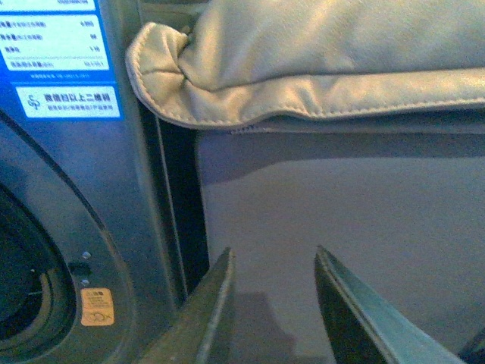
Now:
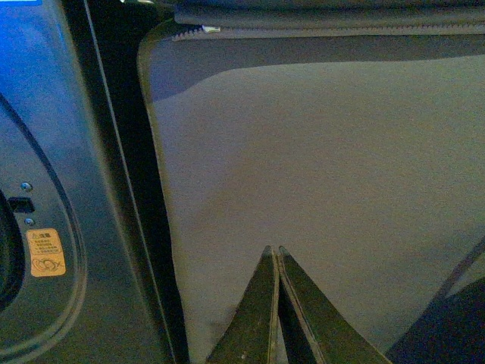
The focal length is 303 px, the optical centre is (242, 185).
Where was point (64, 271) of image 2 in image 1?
[112, 322]
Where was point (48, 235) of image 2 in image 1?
[101, 293]
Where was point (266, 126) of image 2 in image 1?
[312, 204]
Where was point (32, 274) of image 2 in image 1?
[82, 323]
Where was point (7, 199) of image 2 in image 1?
[68, 264]
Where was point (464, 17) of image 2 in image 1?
out of view
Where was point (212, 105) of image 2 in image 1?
[263, 187]
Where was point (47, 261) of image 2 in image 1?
[97, 313]
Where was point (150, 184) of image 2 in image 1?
[194, 243]
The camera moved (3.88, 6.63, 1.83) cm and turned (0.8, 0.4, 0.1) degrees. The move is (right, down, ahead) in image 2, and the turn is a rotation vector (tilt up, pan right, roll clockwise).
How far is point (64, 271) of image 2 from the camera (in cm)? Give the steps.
In image 1: (112, 322)
Lens distortion: small
With the camera's turn undone = (112, 322) rotated by (-0.8, -0.4, -0.1) degrees = (109, 328)
Disparity in y = 328 - 271 = 57 px
Pixels from centre = 328 - 185 = 143 px
Depth = (focal length · move down - pixels from centre · move ahead) / disparity = (303 · 6.63 - 143 · 1.83) / 57 = (2008.89 - 261.69) / 57 = 1747.2 / 57 = 30.7 cm
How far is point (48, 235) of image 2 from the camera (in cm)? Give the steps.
In image 1: (101, 293)
Lens distortion: small
With the camera's turn undone = (101, 293) rotated by (-0.8, -0.4, -0.1) degrees = (98, 298)
Disparity in y = 298 - 235 = 63 px
Pixels from centre = 298 - 185 = 113 px
Depth = (focal length · move down - pixels from centre · move ahead) / disparity = (303 · 6.63 - 113 · 1.83) / 63 = (2008.89 - 206.79) / 63 = 1802.1 / 63 = 28.6 cm
